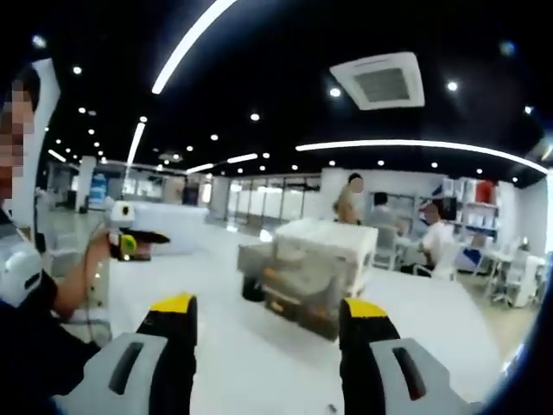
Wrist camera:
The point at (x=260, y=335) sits 34.5cm from the camera.
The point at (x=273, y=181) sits 551.6cm from the camera.
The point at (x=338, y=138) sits 346.6cm from the camera.
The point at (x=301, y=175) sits 528.6cm from the camera.
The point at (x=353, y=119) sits 262.6cm from the camera.
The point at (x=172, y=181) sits 549.1cm from the camera.
